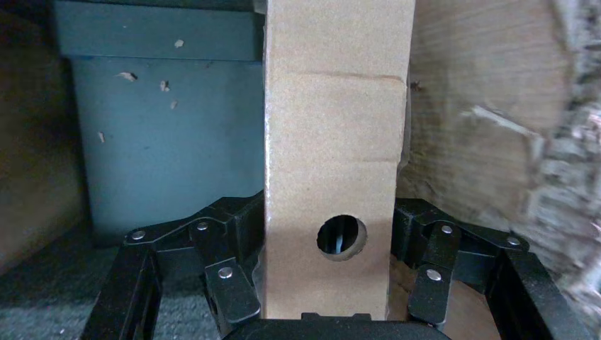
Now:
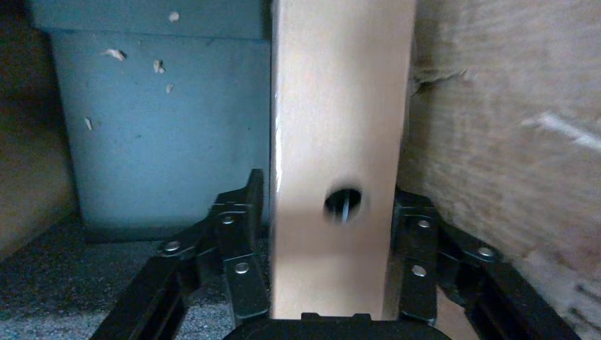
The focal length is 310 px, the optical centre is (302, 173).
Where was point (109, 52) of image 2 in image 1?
[122, 74]
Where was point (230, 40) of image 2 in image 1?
[228, 62]
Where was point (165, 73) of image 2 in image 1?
[170, 91]
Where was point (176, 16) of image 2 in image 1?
[180, 43]
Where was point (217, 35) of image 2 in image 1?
[216, 58]
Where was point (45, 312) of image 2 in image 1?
[62, 302]
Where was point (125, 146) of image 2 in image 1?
[134, 157]
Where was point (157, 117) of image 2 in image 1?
[163, 130]
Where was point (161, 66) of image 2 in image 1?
[167, 86]
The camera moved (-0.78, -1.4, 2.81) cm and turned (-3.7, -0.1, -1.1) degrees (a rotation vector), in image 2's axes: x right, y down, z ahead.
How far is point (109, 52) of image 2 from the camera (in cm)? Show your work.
Same point in image 1: (122, 74)
Lens distortion: small
Without the rotation = (122, 74) rotated by (3.7, 0.1, 1.1) degrees = (121, 48)
Parallax in x = 121 − 109 = 12 px
Pixels from centre = 121 − 302 = -181 px
Depth = (focal length × move right − pixels from centre × move ahead) ÷ parallax = (310 × (-0.78) − (-181) × 2.81) ÷ 12 = (-241.8 − (-508.61)) ÷ 12 = 266.81 ÷ 12 = 22.2 cm
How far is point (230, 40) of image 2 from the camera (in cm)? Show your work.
Same point in image 1: (228, 62)
Lens distortion: small
Without the rotation = (228, 62) rotated by (3.7, 0.1, 1.1) degrees = (229, 37)
Parallax in y = 37 − 40 = -3 px, too small to triangulate
Estimated depth ≈ 24.0 cm
